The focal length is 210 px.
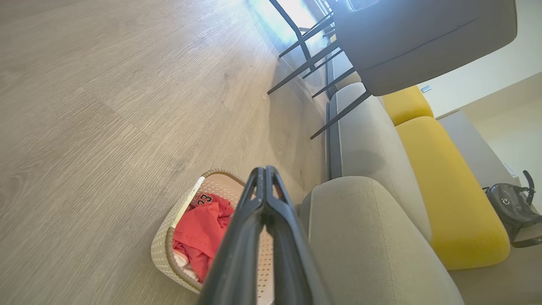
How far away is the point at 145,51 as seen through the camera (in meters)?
0.660

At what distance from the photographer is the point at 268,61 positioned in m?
1.287

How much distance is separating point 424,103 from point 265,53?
1.679 meters

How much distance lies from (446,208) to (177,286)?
164.8 centimetres

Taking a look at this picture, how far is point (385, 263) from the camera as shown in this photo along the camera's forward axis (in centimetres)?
50.2

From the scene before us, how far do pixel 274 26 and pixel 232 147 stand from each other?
1.314 metres

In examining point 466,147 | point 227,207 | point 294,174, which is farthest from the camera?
point 466,147

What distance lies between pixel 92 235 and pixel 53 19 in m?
0.548

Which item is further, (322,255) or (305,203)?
(305,203)

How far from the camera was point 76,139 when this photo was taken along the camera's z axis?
415 mm

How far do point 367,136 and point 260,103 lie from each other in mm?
652

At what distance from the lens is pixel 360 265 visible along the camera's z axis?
0.513m

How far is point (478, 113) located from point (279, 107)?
7.421 ft

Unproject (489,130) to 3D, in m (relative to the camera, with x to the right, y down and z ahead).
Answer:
(2.247, -0.141, 1.999)

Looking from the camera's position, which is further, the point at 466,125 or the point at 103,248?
the point at 466,125

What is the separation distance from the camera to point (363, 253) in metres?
0.529

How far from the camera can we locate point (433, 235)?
1.291m

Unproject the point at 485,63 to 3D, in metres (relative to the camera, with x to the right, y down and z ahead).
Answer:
(2.327, -0.872, 2.104)

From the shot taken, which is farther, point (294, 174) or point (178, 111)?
point (294, 174)

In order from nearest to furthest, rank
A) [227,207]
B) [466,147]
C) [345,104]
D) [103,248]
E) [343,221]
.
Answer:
[103,248], [227,207], [343,221], [345,104], [466,147]

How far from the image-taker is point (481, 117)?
2.034 metres

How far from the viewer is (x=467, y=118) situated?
1.935 meters

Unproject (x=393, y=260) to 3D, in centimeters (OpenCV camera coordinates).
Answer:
(31.4, 29.5, 51.0)
